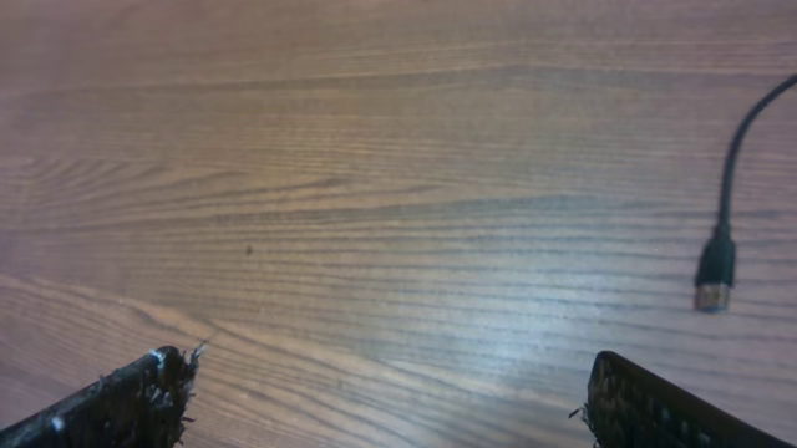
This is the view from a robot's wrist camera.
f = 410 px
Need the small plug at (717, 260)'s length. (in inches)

1.9 inches

